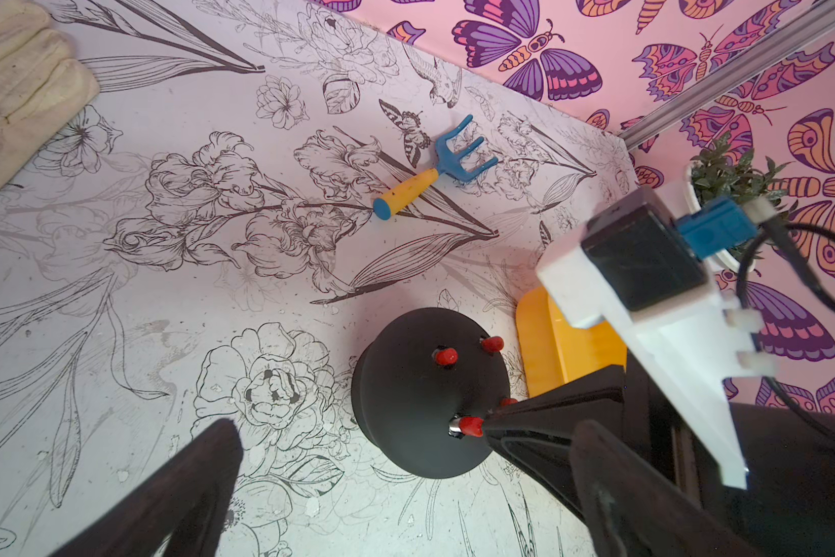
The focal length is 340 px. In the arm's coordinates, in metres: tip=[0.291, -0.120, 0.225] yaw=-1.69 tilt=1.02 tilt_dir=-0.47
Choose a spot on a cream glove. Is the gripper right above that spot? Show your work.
Cream glove: pixel (13, 86)
Spot straight below the gripper: (272, 432)
Error right in the image ≈ -0.221 m
Error up in the image ≈ 0.215 m
Image right, in the arm's axes = (cos(yaw), sin(yaw)) = (cos(-1.69), sin(-1.69)) = (-0.119, -0.993)
Image up, in the arm's axes = (-sin(yaw), cos(yaw)) = (0.993, -0.119)
Move = error right × image right + error up × image up = -0.221 × (-0.119, -0.993) + 0.215 × (0.993, -0.119) = (0.240, 0.194) m
Goal = tip + move = (0.291, -0.120) + (0.240, 0.194) = (0.531, 0.074) m
Distance to move = √(0.240² + 0.194²) = 0.309 m
Lined up (within 0.02 m)? 0.309 ≥ 0.02, so no
